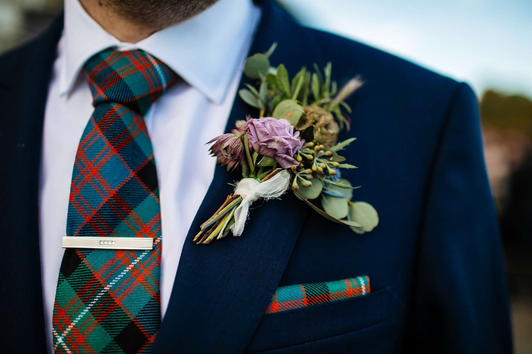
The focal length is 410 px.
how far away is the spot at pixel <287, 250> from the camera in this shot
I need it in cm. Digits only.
26.7

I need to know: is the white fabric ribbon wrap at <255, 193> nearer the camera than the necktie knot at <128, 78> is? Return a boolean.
true

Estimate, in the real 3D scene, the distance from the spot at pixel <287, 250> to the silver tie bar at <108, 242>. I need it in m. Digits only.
0.114

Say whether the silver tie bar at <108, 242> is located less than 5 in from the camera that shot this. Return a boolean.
false

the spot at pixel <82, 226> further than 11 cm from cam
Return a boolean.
true

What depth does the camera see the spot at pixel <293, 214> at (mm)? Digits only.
275

